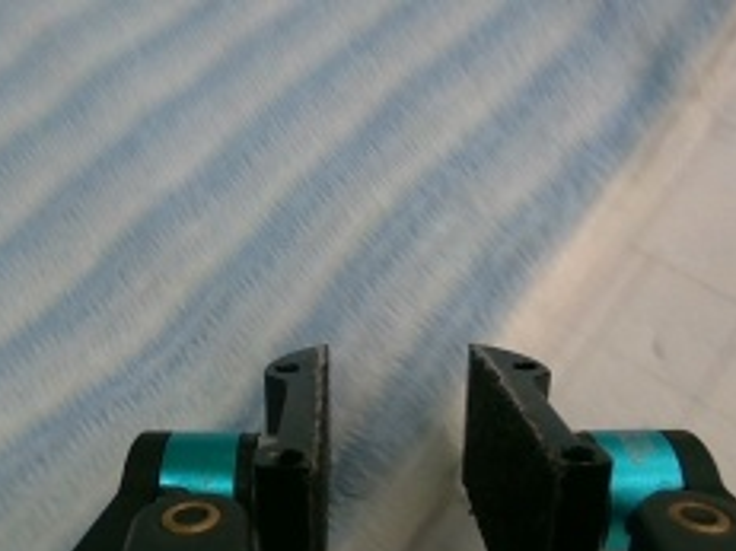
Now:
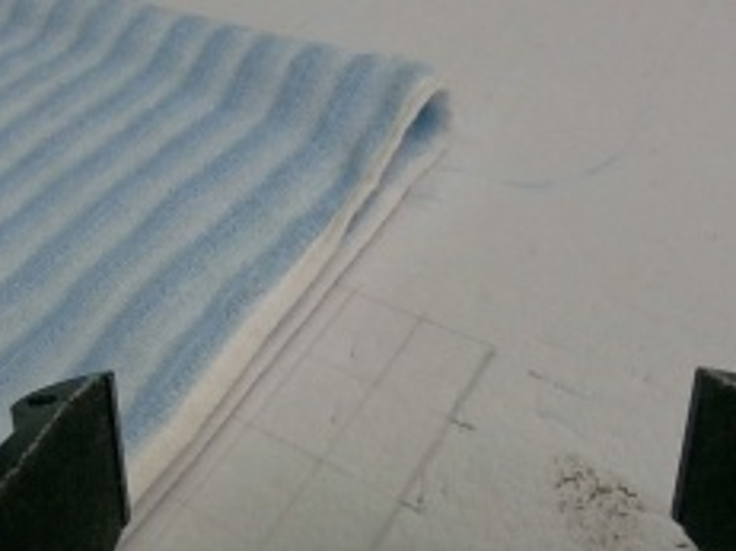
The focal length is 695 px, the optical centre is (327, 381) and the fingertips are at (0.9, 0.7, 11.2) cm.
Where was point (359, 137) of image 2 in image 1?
[666, 32]
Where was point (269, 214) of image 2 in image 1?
[544, 131]
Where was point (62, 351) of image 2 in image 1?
[276, 302]
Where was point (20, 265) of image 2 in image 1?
[203, 162]
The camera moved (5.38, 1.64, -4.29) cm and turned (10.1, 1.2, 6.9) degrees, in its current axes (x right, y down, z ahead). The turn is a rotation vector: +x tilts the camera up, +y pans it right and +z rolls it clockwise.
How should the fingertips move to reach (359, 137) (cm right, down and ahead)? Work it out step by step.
In image 1: (666, 32)
Lens distortion: small
With the camera's turn undone = (666, 32) rotated by (-10.1, -1.2, -6.9) degrees = (591, 143)
Disparity in x = 591 - 359 = 232 px
Pixels from centre = 591 - 327 = 264 px
Depth = (focal length · move right - pixels from centre · move ahead) / disparity = (695 · 5.38 - 264 · (-4.29)) / 232 = (3739.1 - (-1132.56)) / 232 = 4871.66 / 232 = 21.0 cm
Right of the camera = (x - centre x) · depth / focal length = (359 - 327) · 21.0 / 695 = 1.0 cm
Down from the camera = (y - centre y) · depth / focal length = (137 - 381) · 21.0 / 695 = -7.4 cm
Offset = (right, down, depth) - fingertips = (1.0, -7.4, 21.0) - (0.9, 0.7, 11.2) = (0.1, -8.1, 9.8) cm
Between the fingers? no
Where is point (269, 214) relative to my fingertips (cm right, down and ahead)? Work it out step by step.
In image 1: (544, 131)
Lens distortion: small
With the camera's turn undone = (544, 131) rotated by (-10.1, -1.2, -6.9) degrees = (495, 241)
Disparity in x = 495 - 269 = 226 px
Pixels from centre = 495 - 327 = 168 px
Depth = (focal length · move right - pixels from centre · move ahead) / disparity = (695 · 5.38 - 168 · (-4.29)) / 226 = (3739.1 - (-720.72)) / 226 = 4459.82 / 226 = 19.7 cm
Right of the camera = (x - centre x) · depth / focal length = (269 - 327) · 19.7 / 695 = -1.6 cm
Down from the camera = (y - centre y) · depth / focal length = (214 - 381) · 19.7 / 695 = -4.7 cm
Offset = (right, down, depth) - fingertips = (-1.6, -4.7, 19.7) - (0.9, 0.7, 11.2) = (-2.5, -5.4, 8.5) cm
Between the fingers? no
